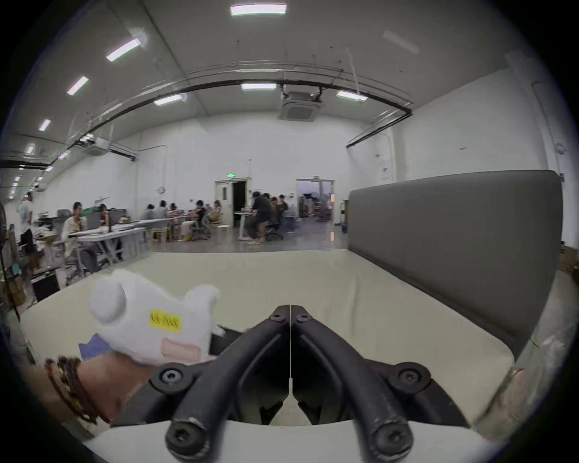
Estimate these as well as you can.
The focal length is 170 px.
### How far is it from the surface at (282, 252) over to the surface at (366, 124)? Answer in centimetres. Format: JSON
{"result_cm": 877.3}

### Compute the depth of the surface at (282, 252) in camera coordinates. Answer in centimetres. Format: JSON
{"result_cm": 139.4}

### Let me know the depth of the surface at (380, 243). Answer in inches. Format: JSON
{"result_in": 37.9}

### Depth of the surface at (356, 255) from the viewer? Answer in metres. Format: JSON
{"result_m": 1.247}

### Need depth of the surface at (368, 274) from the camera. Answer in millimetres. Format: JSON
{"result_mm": 872}

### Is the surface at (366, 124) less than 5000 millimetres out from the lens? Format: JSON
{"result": false}

